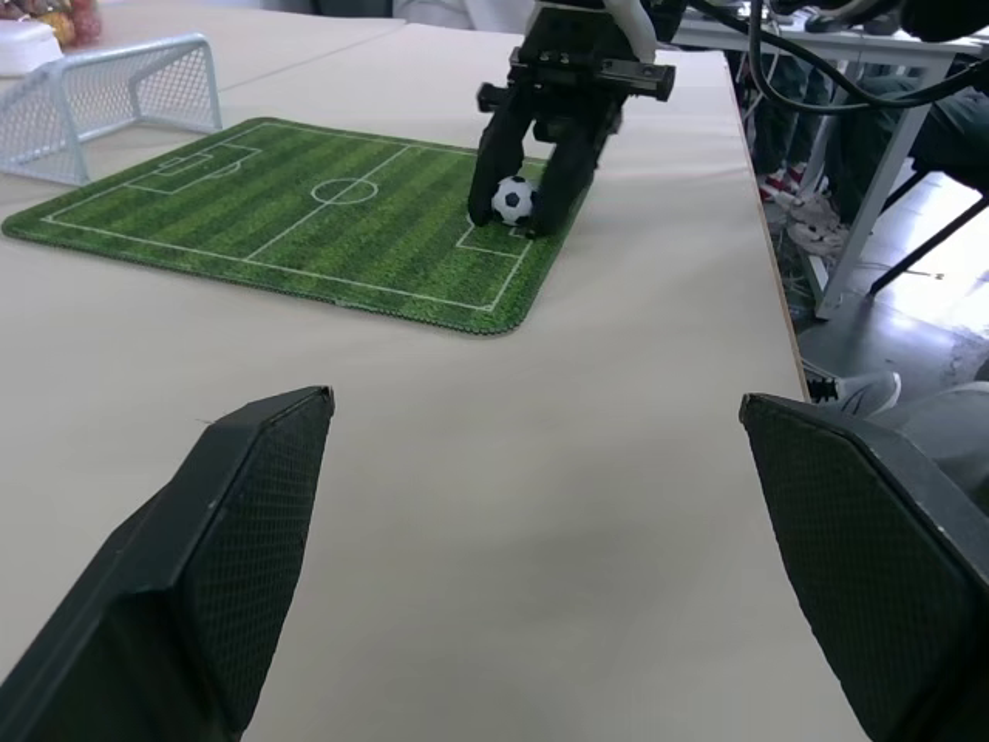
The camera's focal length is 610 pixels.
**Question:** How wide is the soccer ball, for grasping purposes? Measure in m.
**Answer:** 0.018 m

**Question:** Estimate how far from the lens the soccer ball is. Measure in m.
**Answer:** 0.281 m

